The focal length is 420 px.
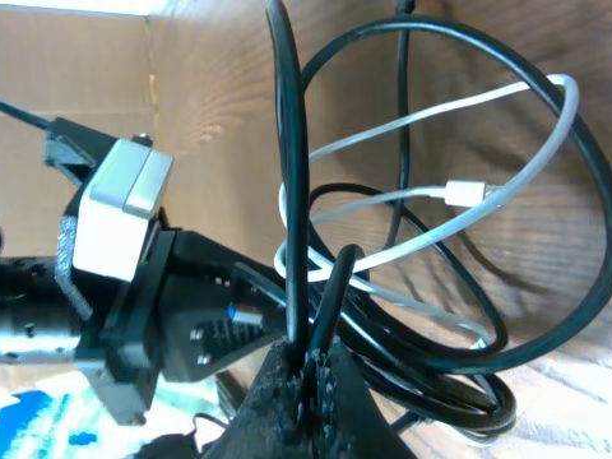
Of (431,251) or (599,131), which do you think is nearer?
(599,131)

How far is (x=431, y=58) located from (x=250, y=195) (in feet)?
0.990

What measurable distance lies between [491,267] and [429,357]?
0.238 ft

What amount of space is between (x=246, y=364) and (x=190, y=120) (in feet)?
1.331

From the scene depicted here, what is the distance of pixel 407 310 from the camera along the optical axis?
0.259m

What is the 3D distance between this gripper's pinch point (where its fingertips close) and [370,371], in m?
0.055

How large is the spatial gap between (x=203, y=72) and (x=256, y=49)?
0.207 meters

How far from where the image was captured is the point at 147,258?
20.3 cm

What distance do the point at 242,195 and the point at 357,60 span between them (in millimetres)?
271

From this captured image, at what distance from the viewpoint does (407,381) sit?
5.65 inches

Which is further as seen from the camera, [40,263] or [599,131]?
[40,263]

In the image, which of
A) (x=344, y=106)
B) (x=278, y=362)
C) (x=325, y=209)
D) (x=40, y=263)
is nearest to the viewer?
(x=278, y=362)

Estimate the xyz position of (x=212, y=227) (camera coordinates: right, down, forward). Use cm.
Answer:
(-15.1, -0.3, 66.1)

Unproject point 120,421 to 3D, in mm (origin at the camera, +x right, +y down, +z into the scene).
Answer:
(-86, 89, 190)

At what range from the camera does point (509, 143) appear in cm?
18.1

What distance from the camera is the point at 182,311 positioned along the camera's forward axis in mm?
182

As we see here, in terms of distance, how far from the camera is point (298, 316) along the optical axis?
0.097m

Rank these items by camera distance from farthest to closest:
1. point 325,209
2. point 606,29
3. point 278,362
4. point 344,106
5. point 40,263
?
point 325,209, point 344,106, point 40,263, point 606,29, point 278,362

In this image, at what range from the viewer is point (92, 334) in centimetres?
17.1

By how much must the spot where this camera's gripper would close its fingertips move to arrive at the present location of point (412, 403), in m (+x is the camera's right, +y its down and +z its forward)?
(0.038, 0.025, 0.046)

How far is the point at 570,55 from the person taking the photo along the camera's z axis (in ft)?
0.505

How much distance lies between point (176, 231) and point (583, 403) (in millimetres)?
200

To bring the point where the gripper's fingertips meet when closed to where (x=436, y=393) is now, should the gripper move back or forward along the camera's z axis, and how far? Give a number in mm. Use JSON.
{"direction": "forward", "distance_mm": 52}

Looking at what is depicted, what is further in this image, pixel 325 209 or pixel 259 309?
pixel 325 209

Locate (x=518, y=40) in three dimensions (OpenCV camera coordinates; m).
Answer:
(0.088, -0.078, 0.171)

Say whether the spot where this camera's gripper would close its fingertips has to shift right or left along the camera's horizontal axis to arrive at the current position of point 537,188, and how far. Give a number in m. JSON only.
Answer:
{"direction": "right", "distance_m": 0.098}

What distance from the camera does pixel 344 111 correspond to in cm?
28.7
